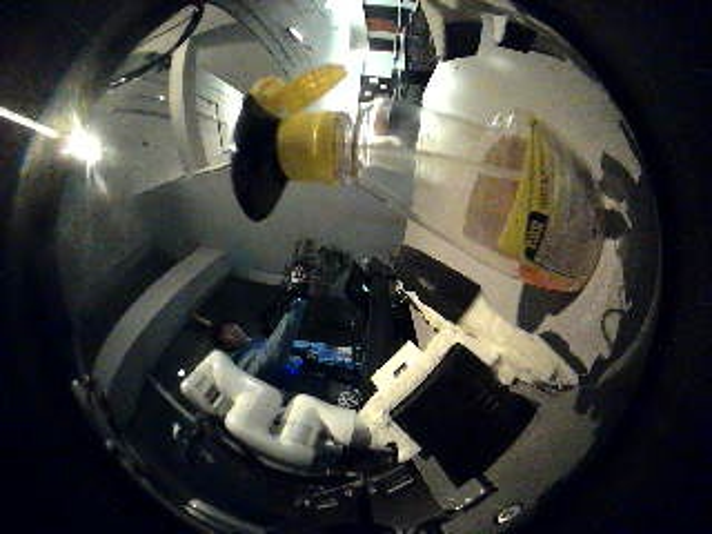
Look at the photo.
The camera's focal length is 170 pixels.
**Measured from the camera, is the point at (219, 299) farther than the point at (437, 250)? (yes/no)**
yes

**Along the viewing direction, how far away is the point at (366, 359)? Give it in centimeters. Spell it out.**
fifty centimetres

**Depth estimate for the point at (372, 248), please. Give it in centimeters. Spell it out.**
two hundred eleven centimetres

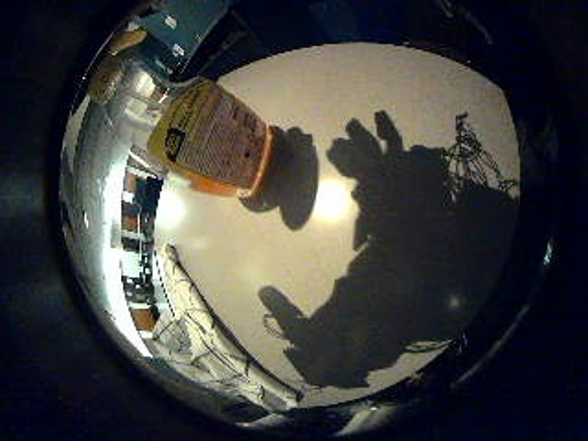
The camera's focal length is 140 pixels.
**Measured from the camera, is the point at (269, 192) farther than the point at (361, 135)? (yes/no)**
yes

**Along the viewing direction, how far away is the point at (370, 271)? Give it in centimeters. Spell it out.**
eight centimetres

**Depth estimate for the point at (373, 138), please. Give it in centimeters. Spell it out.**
ten centimetres

